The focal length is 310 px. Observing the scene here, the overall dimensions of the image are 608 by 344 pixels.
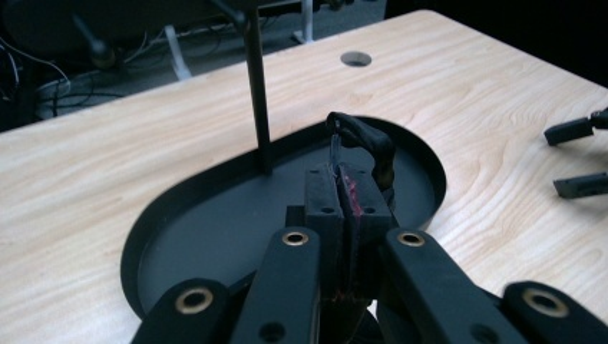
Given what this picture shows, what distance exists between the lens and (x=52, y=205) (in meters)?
0.303

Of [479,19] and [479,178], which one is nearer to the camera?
[479,178]

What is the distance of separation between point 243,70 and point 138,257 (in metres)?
0.307

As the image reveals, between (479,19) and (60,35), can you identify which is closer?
(60,35)

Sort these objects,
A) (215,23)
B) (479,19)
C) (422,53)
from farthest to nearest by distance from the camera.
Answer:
1. (215,23)
2. (479,19)
3. (422,53)

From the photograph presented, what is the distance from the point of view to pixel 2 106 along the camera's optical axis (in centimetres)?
114.5

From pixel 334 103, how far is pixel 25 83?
1595mm

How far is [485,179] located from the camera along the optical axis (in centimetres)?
32.8

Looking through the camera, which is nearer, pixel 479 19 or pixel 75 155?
pixel 75 155

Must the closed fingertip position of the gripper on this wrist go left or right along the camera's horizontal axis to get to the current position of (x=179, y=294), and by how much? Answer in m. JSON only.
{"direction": "left", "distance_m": 0.033}

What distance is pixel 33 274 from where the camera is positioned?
0.844 ft

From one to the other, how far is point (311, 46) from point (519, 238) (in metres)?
0.401

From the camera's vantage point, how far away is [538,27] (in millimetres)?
858

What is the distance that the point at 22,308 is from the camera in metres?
0.240

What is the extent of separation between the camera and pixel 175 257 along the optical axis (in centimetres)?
26.5

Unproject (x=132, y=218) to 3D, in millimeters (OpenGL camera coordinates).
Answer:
(-163, -44, -294)

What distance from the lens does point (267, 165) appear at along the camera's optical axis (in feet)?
1.037

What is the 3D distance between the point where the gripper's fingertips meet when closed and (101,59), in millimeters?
108

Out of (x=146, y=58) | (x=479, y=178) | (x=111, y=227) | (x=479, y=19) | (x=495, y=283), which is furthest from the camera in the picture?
(x=146, y=58)

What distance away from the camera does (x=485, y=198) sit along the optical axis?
31.1 cm

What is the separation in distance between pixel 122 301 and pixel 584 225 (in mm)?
413

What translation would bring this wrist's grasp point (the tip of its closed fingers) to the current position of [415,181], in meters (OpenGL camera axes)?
(0.105, -0.002, -0.209)

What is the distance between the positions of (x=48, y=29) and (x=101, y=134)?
0.265 metres

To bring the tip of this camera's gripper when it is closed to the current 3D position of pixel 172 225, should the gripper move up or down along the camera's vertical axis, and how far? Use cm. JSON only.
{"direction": "down", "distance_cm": 4.2}

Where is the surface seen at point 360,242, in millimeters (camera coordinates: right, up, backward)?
(14, -18, -80)

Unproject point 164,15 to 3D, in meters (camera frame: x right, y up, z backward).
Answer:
(-0.075, 0.084, -0.165)

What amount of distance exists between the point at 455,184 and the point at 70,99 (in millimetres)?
1731
